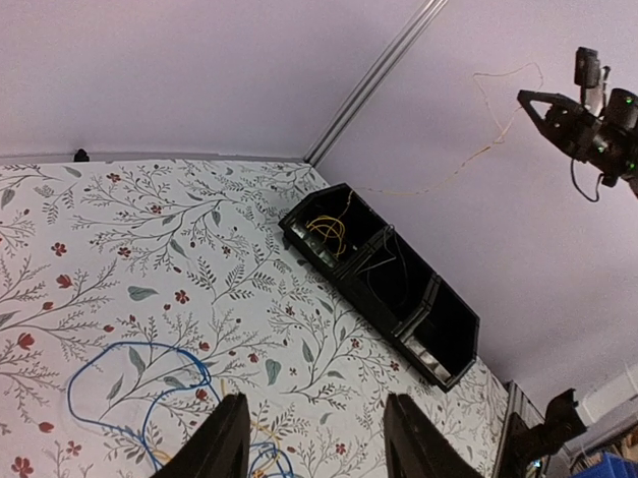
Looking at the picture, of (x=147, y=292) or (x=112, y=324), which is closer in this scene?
(x=112, y=324)

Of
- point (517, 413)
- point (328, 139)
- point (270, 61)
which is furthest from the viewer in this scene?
point (328, 139)

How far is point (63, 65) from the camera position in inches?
11.44

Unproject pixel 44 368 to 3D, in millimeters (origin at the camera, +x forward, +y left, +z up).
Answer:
(205, 220, -105)

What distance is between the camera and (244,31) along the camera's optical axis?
43.6 cm

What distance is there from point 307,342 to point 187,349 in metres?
0.157

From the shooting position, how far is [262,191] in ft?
1.958

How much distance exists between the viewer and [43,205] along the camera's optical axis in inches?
11.74

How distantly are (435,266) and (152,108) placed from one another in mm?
642

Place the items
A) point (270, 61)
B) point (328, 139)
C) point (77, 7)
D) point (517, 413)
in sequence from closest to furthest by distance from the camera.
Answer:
1. point (77, 7)
2. point (270, 61)
3. point (517, 413)
4. point (328, 139)

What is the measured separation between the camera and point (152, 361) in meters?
0.277

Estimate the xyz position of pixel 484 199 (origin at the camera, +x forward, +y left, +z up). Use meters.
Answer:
(0.669, -0.348, 0.081)

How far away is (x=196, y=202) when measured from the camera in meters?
0.468

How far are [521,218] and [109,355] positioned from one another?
0.722 metres

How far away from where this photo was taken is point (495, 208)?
659 mm

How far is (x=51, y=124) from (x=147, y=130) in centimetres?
15.4

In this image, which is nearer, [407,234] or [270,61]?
[270,61]

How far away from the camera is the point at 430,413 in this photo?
1.470ft

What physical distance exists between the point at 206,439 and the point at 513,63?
2.576 feet

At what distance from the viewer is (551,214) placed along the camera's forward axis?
0.595m

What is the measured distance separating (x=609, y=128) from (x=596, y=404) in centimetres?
41.8

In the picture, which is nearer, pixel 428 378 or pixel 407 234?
pixel 428 378

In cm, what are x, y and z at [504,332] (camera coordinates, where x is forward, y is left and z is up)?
(68.0, -41.2, -20.8)
